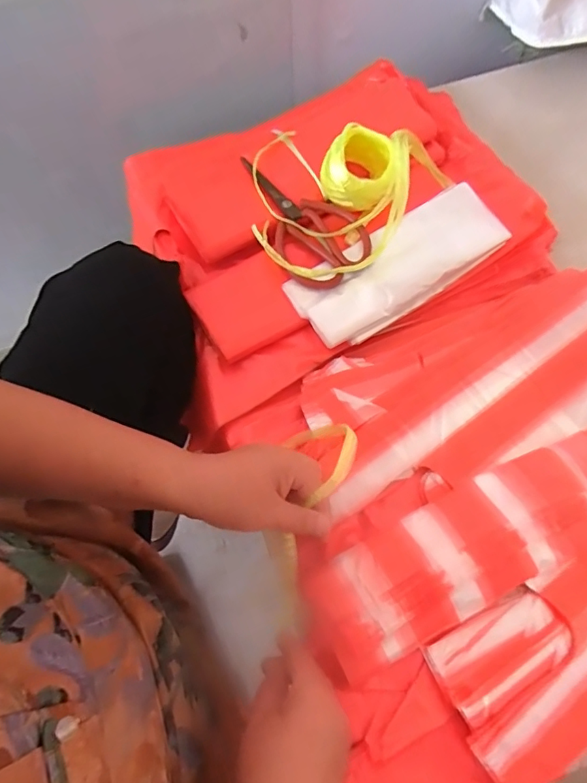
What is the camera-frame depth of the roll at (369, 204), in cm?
57.7
